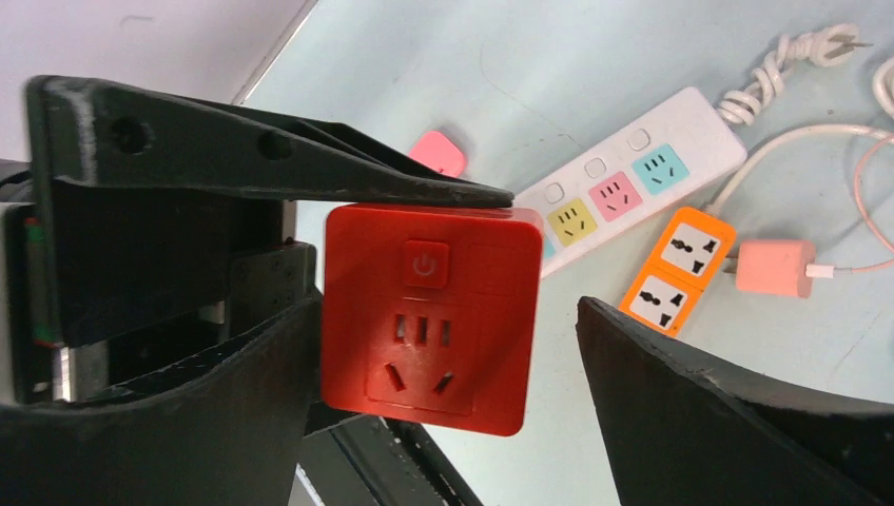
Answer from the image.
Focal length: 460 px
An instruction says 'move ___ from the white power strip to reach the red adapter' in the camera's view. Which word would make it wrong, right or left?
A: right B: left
A: right

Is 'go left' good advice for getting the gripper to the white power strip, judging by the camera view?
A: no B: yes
A: no

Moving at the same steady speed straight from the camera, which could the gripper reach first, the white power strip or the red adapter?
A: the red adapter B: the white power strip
A: the red adapter

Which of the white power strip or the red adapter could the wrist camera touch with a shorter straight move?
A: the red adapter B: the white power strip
A: the red adapter

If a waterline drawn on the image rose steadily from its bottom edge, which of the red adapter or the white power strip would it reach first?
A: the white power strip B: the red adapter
B: the red adapter

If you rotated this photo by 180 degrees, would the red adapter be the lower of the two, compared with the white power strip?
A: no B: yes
A: no

